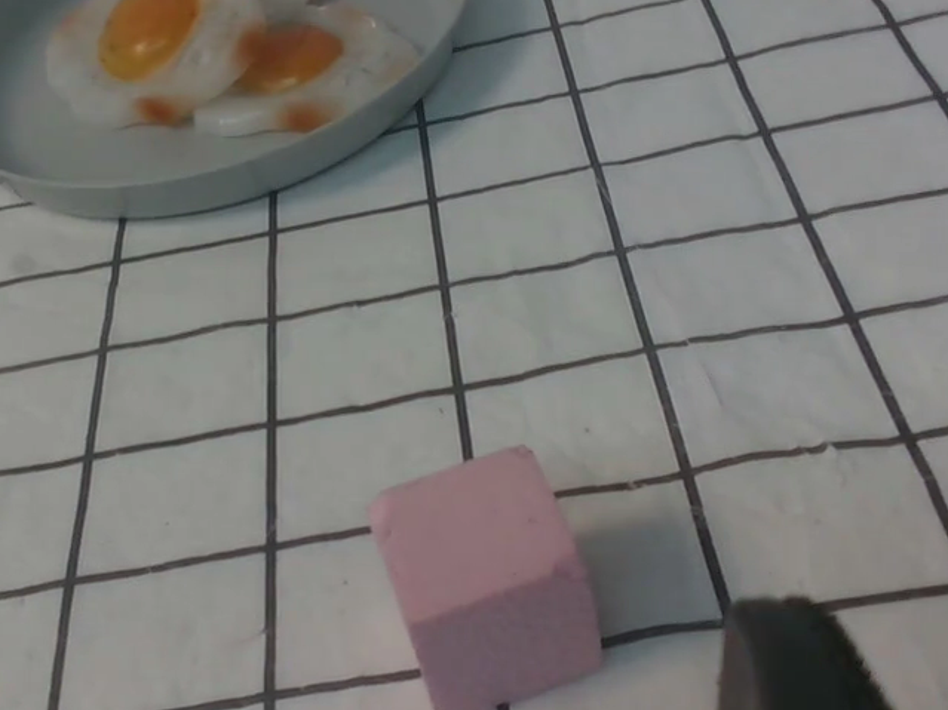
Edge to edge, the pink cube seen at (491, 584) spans 3 centimetres.
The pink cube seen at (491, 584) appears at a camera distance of 24 centimetres.
